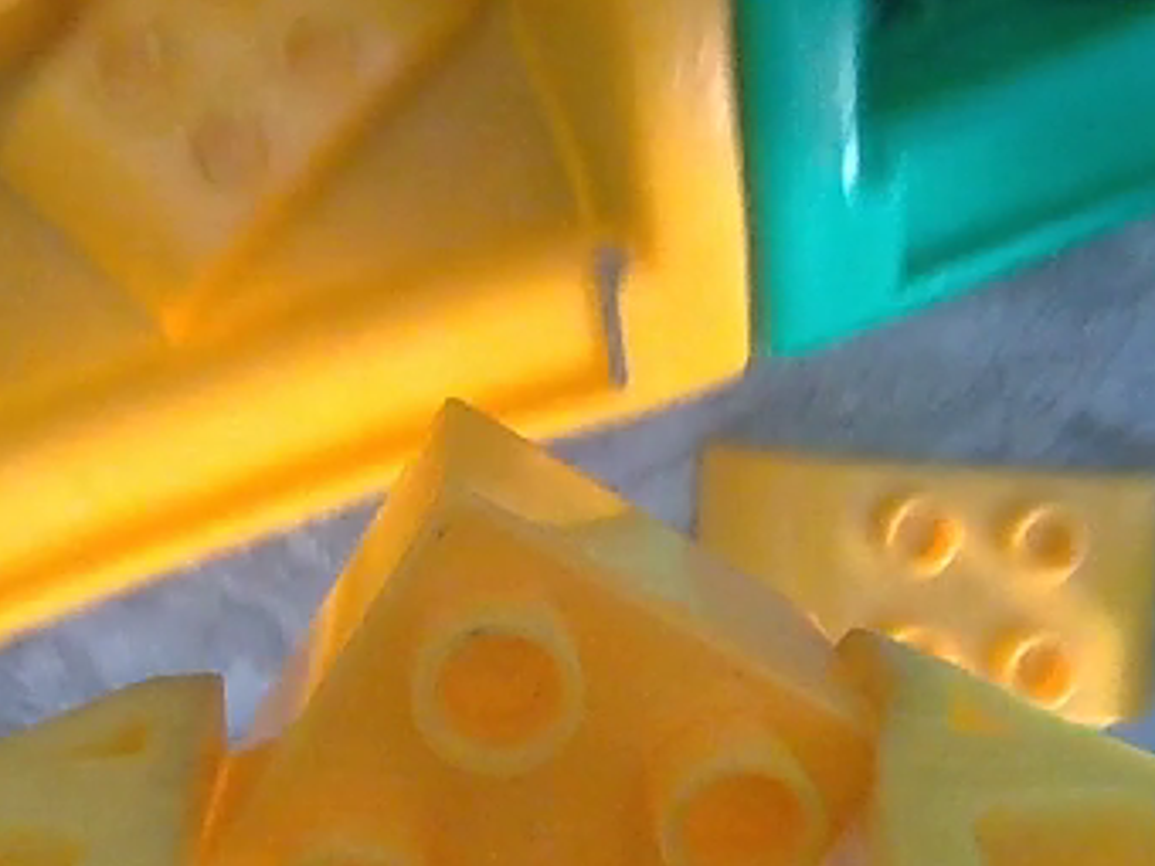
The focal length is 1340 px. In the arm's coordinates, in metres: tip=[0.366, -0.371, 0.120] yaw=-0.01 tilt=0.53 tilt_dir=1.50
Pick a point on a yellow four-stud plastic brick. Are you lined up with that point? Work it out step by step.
Yellow four-stud plastic brick: pixel (524, 776)
Where the gripper would land: (507, 751)
Gap right in the picture ~ 0.000 m
Gap up in the picture ~ 0.003 m
Picture right, in the arm's axes = (cos(yaw), sin(yaw)) = (cos(-0.01), sin(-0.01)) = (1.000, -0.010)
Picture up, in the arm's axes = (-sin(yaw), cos(yaw)) = (0.010, 1.000)
Move = gap right * picture right + gap up * picture up = 0.000 * (1.000, -0.010) + 0.003 * (0.010, 1.000) = (0.000, 0.003) m
Target = tip + move = (0.366, -0.371) + (0.000, 0.003) = (0.366, -0.368) m
Distance to move = sqrt(0.000**2 + 0.003**2) = 0.003 m
Lined up (within 0.02 m)? 0.003 < 0.02, so yes
